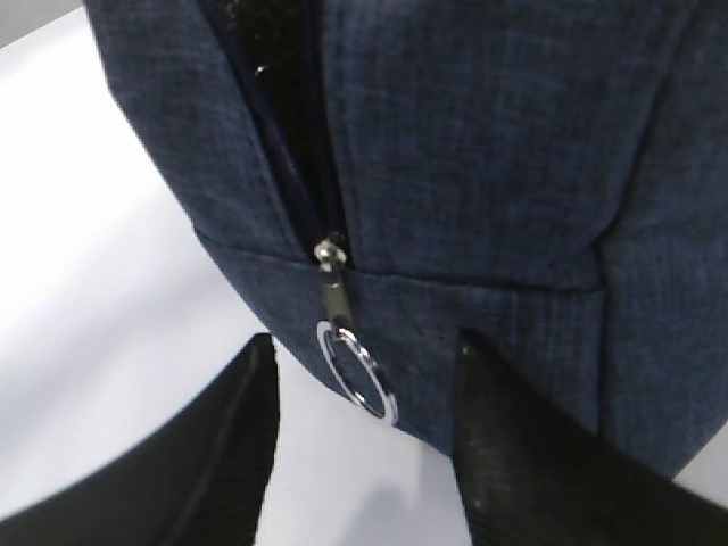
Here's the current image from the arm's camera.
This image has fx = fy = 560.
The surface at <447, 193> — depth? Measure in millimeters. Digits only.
98
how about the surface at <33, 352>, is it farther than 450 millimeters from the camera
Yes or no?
No
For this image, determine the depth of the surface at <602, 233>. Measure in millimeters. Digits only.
96
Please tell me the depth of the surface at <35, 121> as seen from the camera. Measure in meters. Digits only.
0.462
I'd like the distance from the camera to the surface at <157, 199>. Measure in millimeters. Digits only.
331
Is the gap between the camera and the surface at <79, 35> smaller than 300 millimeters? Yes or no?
No
